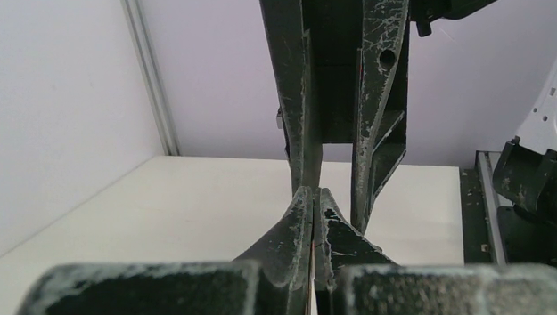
Could you estimate how far the surface at (509, 58) is from the camera?
0.642 m
I need the actual distance from the surface at (509, 58) to the surface at (228, 134), not the on-screen one.
0.619 m
What's the additional depth of the surface at (228, 134) compared with the surface at (238, 233)?
0.323 m
Camera distance of the surface at (126, 141)?
0.888 m
Need to know the nearer one: the surface at (379, 306) or the surface at (283, 210).
the surface at (379, 306)
What's the as-the-crow-flies distance from the surface at (283, 210) to the surface at (546, 193)?
0.393 m
What's the range from the camera to the surface at (546, 193)?
0.383 m
What distance separates the surface at (238, 233) from the surface at (126, 141)?
0.416 m
